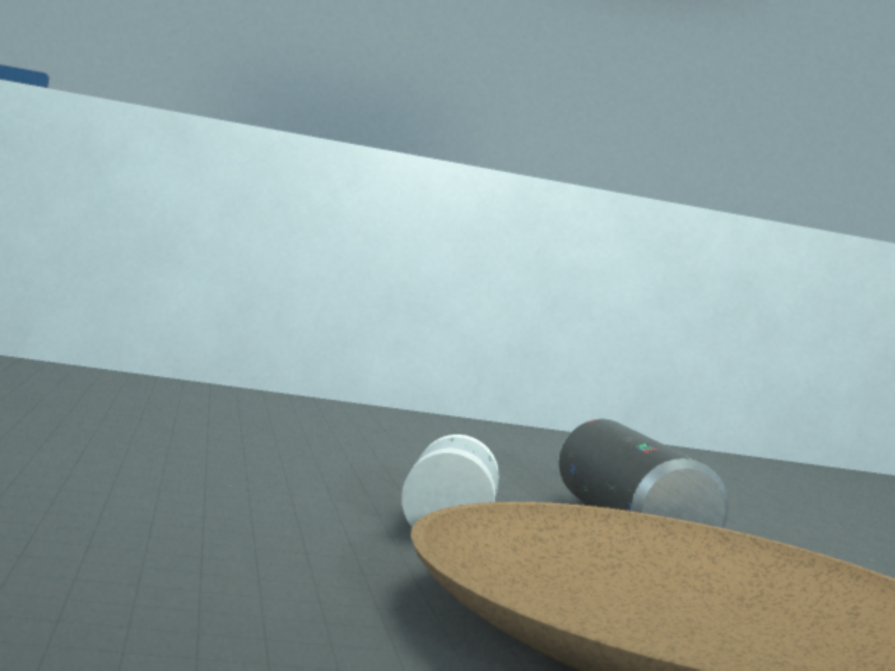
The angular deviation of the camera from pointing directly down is 87°.
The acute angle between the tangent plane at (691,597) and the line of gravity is 88°.
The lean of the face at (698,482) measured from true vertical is 0°.
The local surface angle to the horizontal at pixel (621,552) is 28°.
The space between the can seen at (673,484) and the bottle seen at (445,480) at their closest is 6.0 centimetres.
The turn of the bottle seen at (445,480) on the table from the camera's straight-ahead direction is 4°.
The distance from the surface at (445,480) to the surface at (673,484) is 12.2 centimetres.
